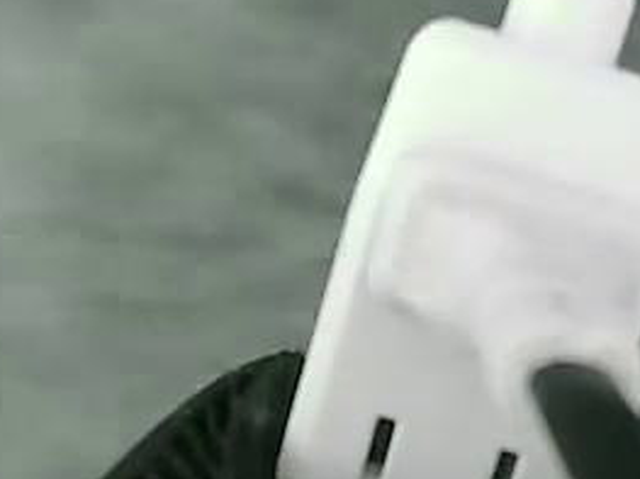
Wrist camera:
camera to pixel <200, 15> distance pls Approximately 5.7 inches.
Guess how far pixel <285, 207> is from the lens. Close to 5.8 inches.
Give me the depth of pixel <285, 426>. I'd say 4.6 inches.
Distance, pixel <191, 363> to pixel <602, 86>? approx 3.0 inches
